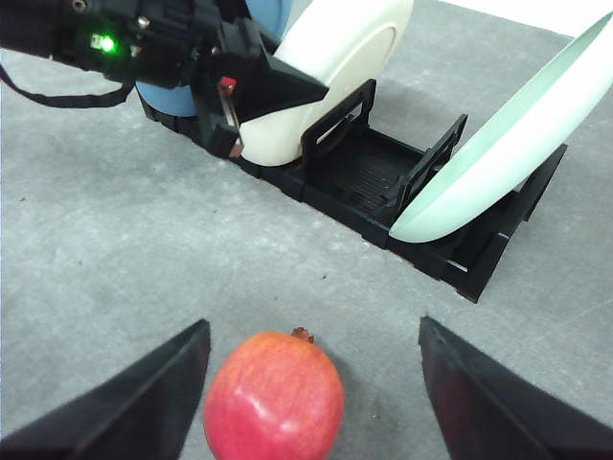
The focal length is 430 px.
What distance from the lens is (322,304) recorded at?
339 millimetres

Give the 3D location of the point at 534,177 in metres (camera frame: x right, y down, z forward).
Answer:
(0.160, -0.037, 0.317)

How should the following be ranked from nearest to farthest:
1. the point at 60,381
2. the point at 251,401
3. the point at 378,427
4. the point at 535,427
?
the point at 535,427 < the point at 251,401 < the point at 378,427 < the point at 60,381

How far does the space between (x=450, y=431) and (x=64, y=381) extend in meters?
0.290

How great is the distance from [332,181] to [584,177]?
0.815 ft

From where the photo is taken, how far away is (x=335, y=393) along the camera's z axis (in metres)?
0.246

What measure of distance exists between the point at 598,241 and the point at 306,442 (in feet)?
1.011

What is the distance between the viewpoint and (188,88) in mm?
399

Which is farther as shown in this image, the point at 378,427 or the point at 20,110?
the point at 20,110

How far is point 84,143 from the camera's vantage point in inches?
18.42

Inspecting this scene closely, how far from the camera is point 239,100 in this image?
0.287 m

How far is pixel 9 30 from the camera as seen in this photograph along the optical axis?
0.222 meters

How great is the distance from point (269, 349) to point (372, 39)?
0.230 metres

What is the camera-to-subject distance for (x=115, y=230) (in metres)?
0.388

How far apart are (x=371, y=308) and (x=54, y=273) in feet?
0.856

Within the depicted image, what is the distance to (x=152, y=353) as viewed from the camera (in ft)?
0.336

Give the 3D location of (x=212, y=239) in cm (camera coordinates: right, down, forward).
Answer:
(-9.0, 0.9, 38.1)

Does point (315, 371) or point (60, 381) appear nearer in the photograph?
point (315, 371)

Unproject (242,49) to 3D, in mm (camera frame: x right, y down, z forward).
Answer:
(-43, -107, 258)

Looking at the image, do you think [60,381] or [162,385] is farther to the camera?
[60,381]

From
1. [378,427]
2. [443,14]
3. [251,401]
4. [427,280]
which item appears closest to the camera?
[251,401]

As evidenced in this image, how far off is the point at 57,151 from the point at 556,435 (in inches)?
20.12

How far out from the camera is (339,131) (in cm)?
42.7
